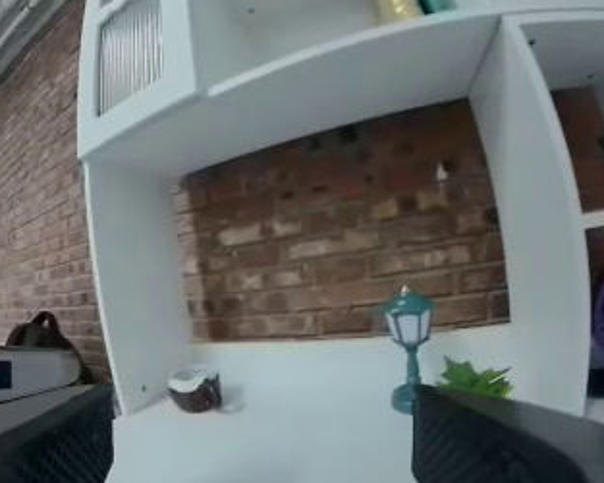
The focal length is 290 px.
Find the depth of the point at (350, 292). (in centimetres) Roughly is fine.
65 cm
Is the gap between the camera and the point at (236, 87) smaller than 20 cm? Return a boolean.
false
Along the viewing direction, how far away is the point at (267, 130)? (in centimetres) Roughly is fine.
55 cm
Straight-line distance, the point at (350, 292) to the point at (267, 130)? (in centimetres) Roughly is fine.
39 cm
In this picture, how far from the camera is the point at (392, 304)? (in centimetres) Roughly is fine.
43 cm
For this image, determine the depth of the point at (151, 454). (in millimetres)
337 mm
